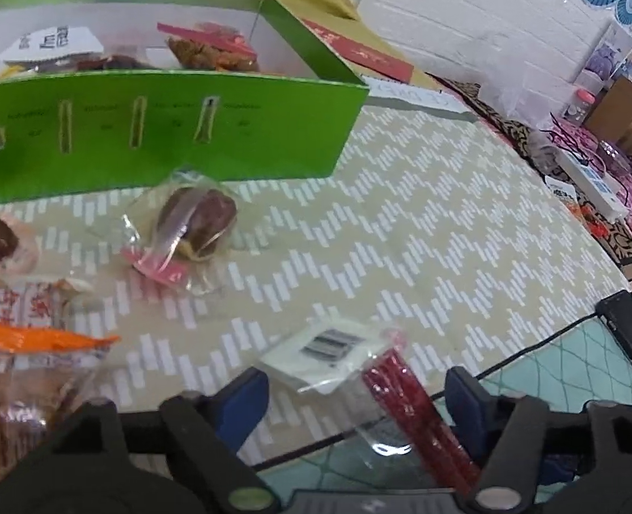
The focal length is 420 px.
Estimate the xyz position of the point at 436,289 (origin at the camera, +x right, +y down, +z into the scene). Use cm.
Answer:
(6.9, 1.9, 23.5)

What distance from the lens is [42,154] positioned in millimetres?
170

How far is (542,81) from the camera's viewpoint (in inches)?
41.74

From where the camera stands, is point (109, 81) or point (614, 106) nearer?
point (109, 81)

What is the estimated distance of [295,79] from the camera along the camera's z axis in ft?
0.677

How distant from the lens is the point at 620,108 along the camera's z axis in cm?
109.3

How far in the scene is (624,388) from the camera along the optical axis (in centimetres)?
22.8

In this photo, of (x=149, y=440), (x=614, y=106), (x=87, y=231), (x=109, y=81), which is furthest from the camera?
(x=614, y=106)

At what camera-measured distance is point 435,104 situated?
1.513 ft

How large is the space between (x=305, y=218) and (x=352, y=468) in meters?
0.140

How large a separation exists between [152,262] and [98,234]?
0.146 feet

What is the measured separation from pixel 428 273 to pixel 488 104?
2.353ft

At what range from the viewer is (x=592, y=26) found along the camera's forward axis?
932mm

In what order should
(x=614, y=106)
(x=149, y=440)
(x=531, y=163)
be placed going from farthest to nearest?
(x=614, y=106) > (x=531, y=163) > (x=149, y=440)

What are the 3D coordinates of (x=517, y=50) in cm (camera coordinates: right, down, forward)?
(51.1, -55.8, 93.0)

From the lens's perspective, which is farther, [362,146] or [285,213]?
[362,146]

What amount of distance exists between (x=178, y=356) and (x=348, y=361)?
69 mm

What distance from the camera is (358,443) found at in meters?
0.158

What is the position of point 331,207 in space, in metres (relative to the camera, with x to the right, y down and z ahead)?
(0.009, -0.030, 0.256)

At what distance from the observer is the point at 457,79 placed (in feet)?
3.112

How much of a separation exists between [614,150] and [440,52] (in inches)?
24.38

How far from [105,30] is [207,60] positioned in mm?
124

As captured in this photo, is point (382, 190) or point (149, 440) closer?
point (149, 440)
